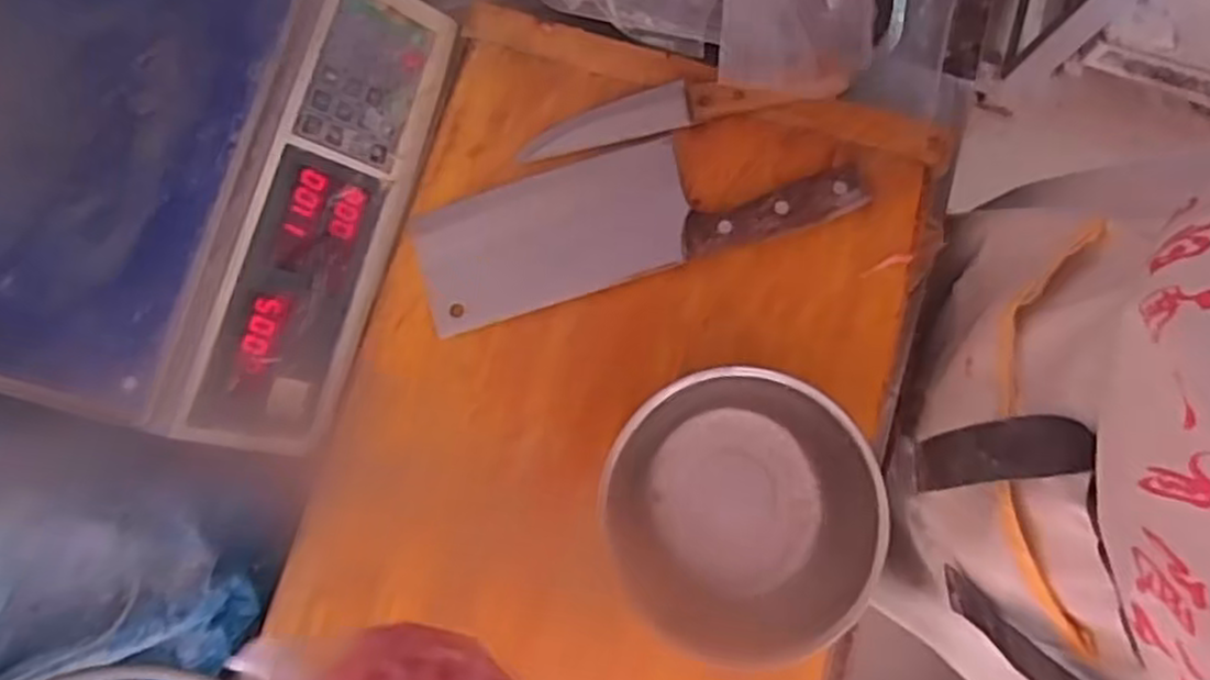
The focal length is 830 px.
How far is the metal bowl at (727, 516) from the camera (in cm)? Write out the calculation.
Endpoints: (744, 367), (744, 666)
Physical size ≈ 18.6 cm
Apparent size = 666 − 367 = 299 px
Depth = focal length × physical size ÷ apparent size = 830 × 18.6 ÷ 299 = 51.6 cm
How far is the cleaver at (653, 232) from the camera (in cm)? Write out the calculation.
Endpoints: (427, 307), (855, 171)
Physical size ≈ 31.3 cm
Apparent size = √((855 − 427)² + (307 − 171)²) = 449 px
Depth = focal length × physical size ÷ apparent size = 830 × 31.3 ÷ 449 = 57.9 cm
